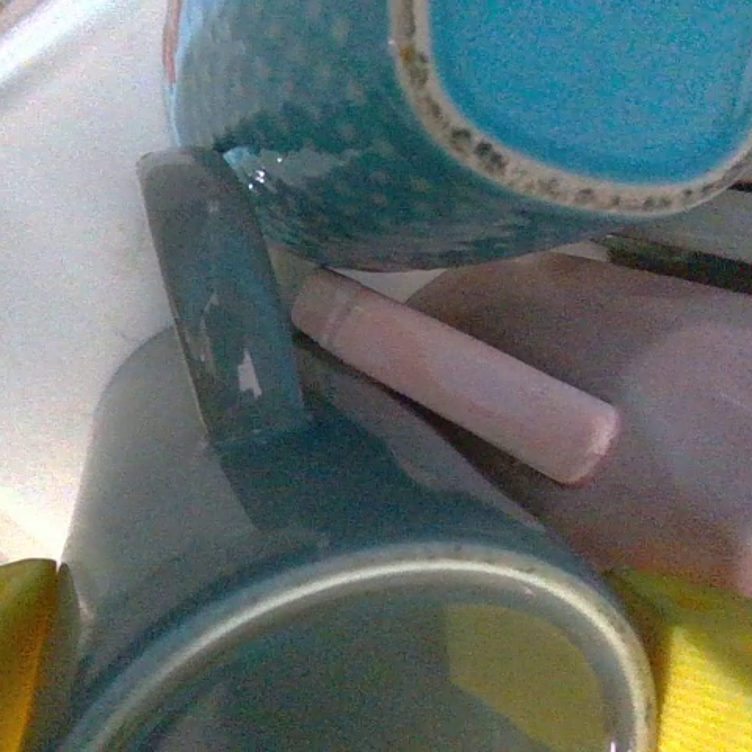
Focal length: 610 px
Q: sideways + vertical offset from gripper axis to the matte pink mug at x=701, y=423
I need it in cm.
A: The gripper should go 5.5cm to the right and 2.5cm up.
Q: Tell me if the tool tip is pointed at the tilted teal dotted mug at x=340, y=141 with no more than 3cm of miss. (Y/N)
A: N
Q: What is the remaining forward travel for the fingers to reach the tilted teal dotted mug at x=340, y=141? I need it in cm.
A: About 0.6cm, forward only.
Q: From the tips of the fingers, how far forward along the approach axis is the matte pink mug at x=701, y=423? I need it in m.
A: Still 0.011m.
